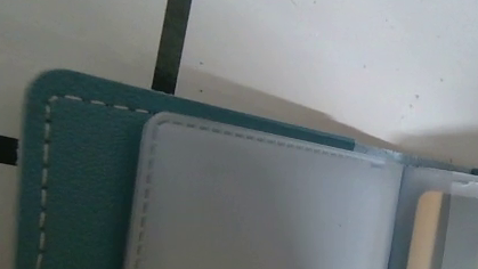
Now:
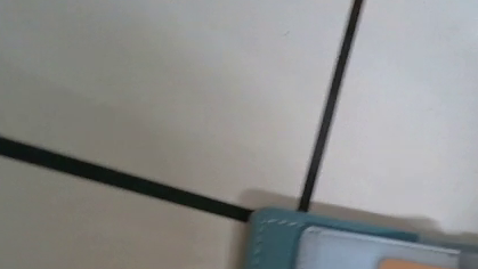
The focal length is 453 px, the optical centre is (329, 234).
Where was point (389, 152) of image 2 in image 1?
[302, 43]
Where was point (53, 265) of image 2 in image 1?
out of view
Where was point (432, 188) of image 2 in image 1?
[376, 101]
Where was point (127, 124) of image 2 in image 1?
out of view
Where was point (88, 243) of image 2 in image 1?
out of view
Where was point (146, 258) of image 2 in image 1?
out of view
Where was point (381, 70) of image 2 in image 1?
out of view
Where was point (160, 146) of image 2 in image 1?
out of view
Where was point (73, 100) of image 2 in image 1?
out of view
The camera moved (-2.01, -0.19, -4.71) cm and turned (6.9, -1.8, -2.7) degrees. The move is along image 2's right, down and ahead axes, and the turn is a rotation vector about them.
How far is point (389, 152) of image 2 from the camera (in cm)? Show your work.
Same point in image 1: (302, 43)
Lens distortion: small
With the camera's turn undone = (302, 43) rotated by (-6.9, 1.8, 2.7) degrees = (324, 104)
Shift in x = 324 - 389 = -65 px
Pixels from centre = 324 - 329 = -5 px
Depth = (focal length * move right - pixels from centre * move ahead) / shift = (453 * (-2.01) - (-5) * (-4.71)) / (-65) = (-910.53 - 23.55) / (-65) = -934.08 / (-65) = 14.4 cm
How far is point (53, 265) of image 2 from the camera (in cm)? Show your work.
Same point in image 1: out of view, so can't triangulate
Estimated depth: about 9.7 cm
